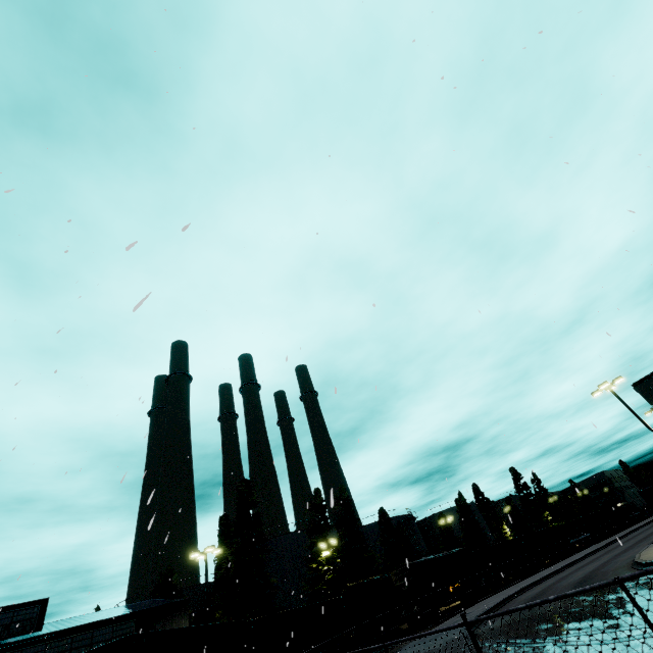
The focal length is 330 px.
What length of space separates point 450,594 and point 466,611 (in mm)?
3499

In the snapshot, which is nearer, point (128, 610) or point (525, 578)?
point (128, 610)

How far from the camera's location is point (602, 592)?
17.5 m

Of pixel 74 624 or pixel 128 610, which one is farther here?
pixel 128 610

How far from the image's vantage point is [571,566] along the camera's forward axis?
3697 centimetres

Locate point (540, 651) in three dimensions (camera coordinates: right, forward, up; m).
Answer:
(6.82, 10.42, -10.37)

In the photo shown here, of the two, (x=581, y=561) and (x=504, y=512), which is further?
(x=504, y=512)

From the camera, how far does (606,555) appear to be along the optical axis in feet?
112

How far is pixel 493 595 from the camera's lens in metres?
37.3

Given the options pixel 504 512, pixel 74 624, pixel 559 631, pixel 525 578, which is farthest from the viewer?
pixel 504 512

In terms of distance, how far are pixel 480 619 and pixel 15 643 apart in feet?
109

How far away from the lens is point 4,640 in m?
23.0

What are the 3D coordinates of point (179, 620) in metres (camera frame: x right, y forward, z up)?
(-12.02, 26.61, -23.99)

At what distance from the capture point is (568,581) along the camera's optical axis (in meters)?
26.5

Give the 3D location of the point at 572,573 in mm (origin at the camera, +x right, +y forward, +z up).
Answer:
(22428, 29719, -22521)

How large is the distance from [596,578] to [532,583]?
1214cm

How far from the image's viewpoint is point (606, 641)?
352 inches

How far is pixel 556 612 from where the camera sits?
666 inches

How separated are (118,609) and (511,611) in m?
41.0

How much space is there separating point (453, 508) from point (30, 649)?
6975cm

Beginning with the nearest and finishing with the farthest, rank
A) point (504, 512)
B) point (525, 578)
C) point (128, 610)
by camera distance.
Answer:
point (128, 610), point (525, 578), point (504, 512)

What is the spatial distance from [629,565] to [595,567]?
684 cm

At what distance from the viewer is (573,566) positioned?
3603 centimetres
